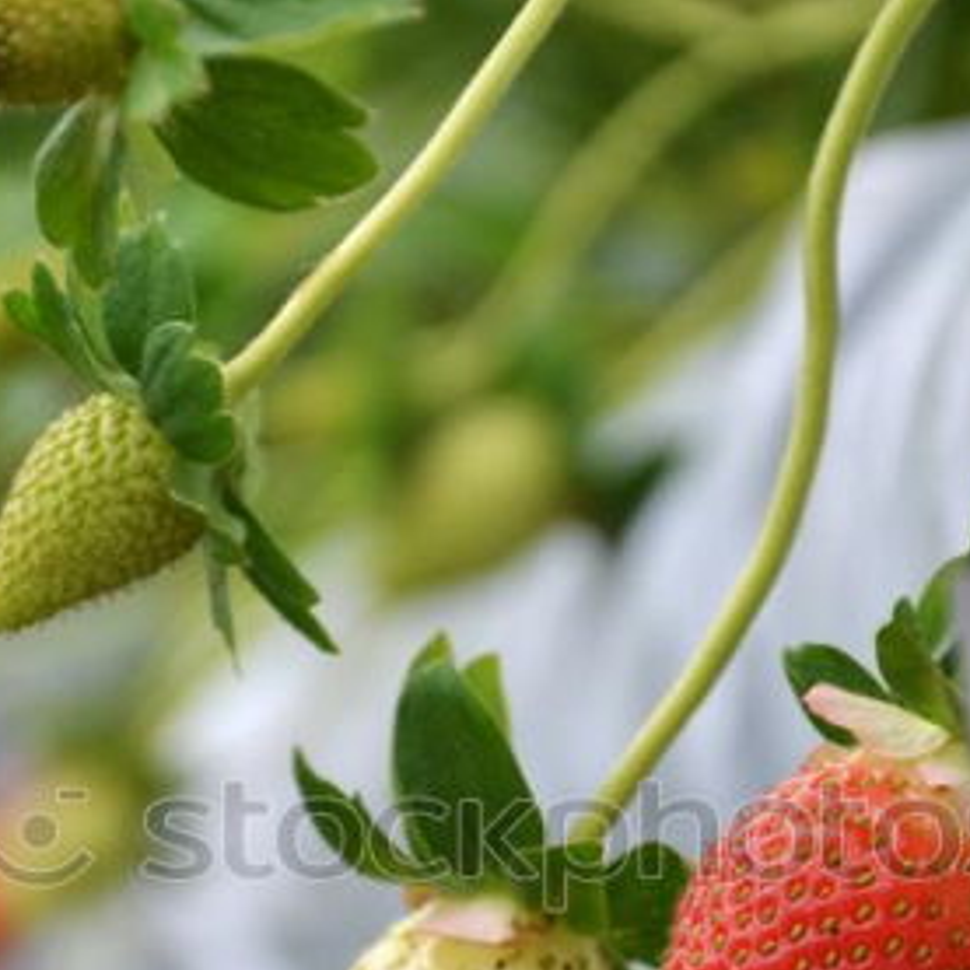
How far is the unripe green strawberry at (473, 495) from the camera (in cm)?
71.7
